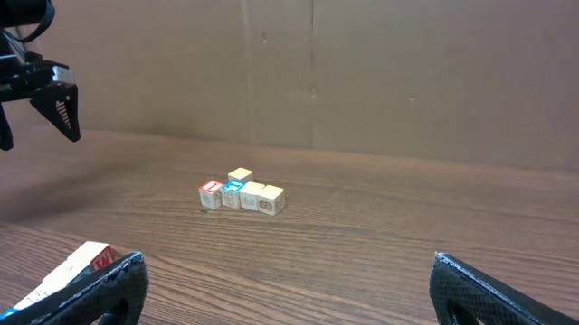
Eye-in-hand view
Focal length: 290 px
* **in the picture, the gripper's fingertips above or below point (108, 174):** Below.
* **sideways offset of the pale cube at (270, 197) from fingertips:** Left: 26 millimetres.
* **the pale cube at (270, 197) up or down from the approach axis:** Down.
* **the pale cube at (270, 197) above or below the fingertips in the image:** Above.
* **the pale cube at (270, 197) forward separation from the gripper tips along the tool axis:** 290 millimetres.
